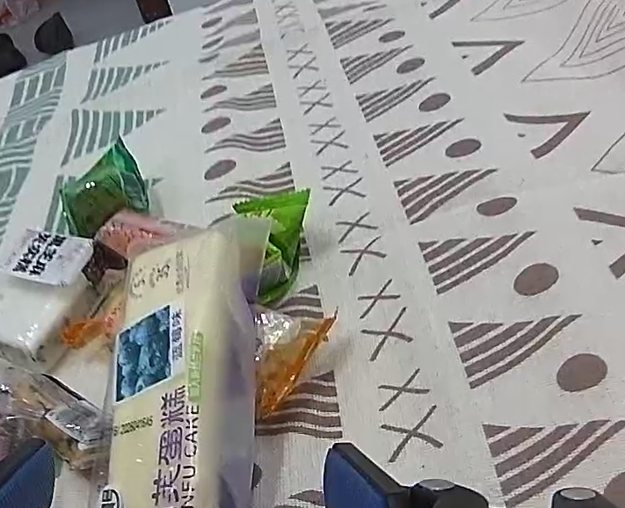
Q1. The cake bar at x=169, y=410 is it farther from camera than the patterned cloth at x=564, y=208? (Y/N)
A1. N

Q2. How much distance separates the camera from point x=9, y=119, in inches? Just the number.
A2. 19.3

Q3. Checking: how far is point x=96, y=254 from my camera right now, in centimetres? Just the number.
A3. 28.8

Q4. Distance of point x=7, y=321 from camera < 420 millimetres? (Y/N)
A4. Y

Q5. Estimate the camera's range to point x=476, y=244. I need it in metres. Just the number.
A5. 0.263

